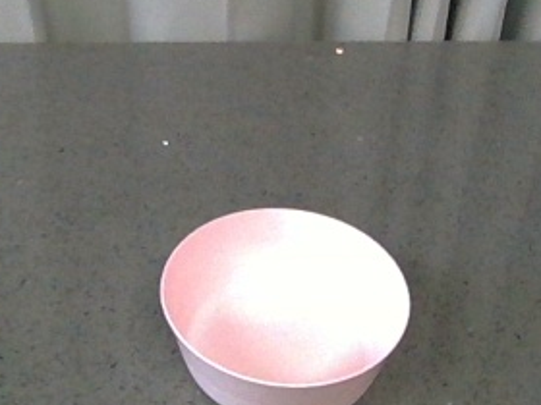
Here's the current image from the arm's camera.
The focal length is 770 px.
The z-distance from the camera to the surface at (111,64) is 27 in.
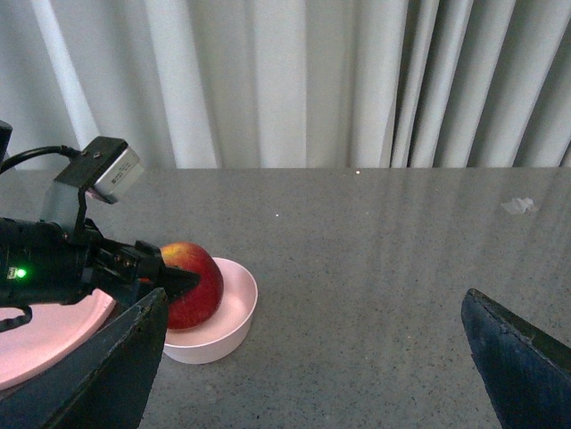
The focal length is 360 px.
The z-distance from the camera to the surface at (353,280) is 17 in.
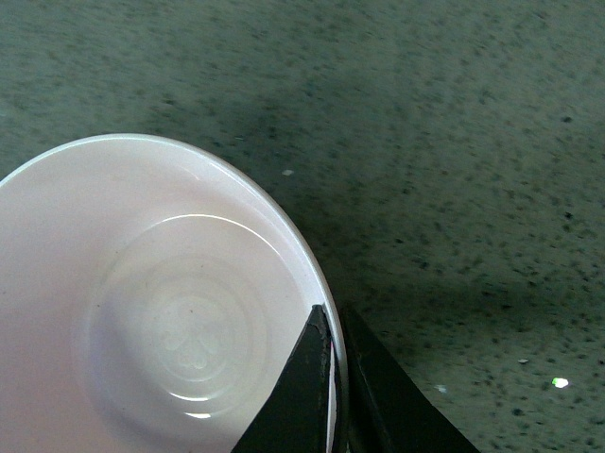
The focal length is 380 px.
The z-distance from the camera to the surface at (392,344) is 5 in.
